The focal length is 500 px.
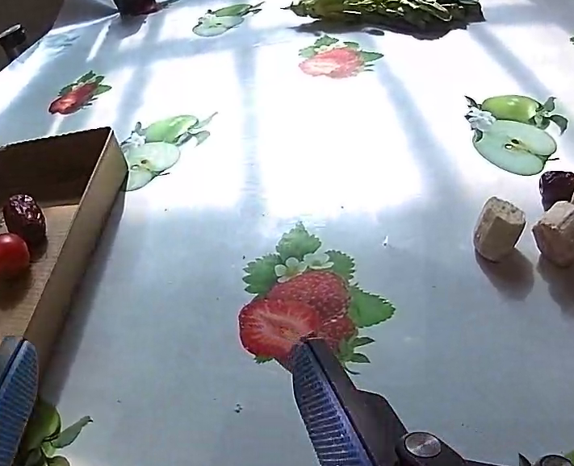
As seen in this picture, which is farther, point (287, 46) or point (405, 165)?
point (287, 46)

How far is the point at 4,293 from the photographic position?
0.275 m

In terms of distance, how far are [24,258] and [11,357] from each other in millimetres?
211

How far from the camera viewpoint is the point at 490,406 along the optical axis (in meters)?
0.190

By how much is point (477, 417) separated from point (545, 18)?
40.5cm

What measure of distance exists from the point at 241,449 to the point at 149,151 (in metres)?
0.244

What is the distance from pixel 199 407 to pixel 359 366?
74mm

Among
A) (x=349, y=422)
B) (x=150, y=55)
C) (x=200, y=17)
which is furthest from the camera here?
(x=200, y=17)

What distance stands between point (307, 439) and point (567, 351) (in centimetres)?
12.5

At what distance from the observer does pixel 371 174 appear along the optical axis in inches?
11.88

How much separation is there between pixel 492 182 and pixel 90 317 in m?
0.246

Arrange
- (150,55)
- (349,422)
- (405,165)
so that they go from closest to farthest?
1. (349,422)
2. (405,165)
3. (150,55)

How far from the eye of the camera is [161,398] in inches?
8.54

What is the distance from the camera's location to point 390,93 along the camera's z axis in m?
0.360

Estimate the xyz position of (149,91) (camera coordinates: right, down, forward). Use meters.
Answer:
(-0.125, -0.133, 0.437)

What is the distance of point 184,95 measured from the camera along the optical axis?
1.366 feet

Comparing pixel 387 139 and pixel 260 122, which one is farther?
pixel 260 122

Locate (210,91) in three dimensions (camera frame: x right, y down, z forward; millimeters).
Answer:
(-63, -122, 411)

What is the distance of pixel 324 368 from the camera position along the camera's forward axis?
106 millimetres

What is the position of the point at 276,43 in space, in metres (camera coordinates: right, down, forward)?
(-0.004, -0.183, 0.459)

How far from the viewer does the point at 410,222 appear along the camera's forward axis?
0.886ft

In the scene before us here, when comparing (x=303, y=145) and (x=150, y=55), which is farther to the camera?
(x=150, y=55)

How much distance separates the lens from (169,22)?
56.4cm
